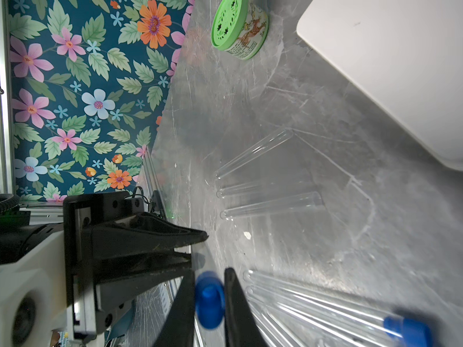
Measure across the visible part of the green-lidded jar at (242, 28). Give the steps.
Physical size ≈ 8.0 cm
Edges: (214, 17), (265, 38)
Apparent size = √((265 − 214)² + (38 − 17)²) = 55 px
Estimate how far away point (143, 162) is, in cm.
72.2
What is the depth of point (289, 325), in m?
0.19
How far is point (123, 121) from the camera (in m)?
0.66
